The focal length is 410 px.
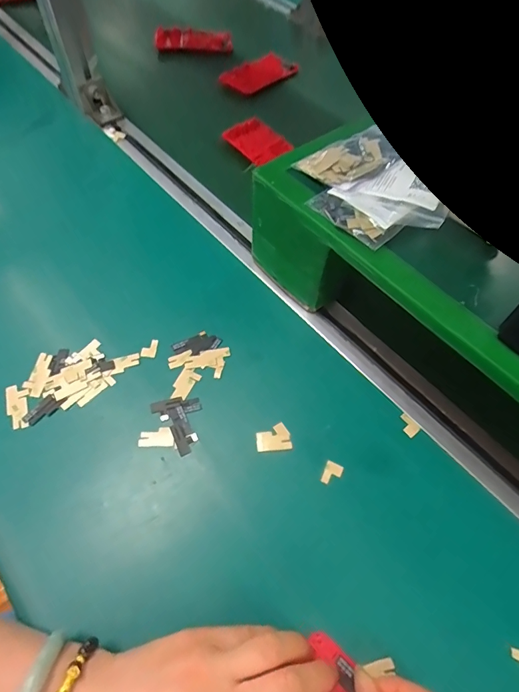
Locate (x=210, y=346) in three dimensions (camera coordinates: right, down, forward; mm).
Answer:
(-44, 0, 369)

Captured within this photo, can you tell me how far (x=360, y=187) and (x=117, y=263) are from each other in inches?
34.02

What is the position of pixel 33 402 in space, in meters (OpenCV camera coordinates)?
(-0.187, 0.047, 0.341)

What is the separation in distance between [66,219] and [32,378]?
610 millimetres

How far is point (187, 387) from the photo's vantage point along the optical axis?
13.85 inches

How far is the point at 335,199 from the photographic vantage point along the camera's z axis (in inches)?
12.09

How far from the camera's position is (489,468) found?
0.331 metres

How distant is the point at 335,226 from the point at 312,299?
8.6 cm

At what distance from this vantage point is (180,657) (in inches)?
8.81

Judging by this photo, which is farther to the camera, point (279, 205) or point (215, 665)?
point (279, 205)

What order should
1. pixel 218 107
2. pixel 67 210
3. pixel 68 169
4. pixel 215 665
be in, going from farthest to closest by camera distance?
pixel 67 210
pixel 68 169
pixel 218 107
pixel 215 665

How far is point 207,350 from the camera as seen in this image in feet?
1.208

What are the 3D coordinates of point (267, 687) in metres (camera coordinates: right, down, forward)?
(0.004, 0.178, 0.215)

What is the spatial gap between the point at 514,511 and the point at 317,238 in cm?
25.8

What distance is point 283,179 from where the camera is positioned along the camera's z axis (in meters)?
0.332

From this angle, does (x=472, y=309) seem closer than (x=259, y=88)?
Yes

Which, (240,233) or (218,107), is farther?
(218,107)

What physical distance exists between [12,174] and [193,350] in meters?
0.540

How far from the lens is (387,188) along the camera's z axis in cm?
30.4

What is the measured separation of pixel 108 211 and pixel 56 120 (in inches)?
11.43

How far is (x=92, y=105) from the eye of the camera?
20.32 inches

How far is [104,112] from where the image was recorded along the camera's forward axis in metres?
0.521

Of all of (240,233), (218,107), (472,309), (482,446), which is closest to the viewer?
(472,309)
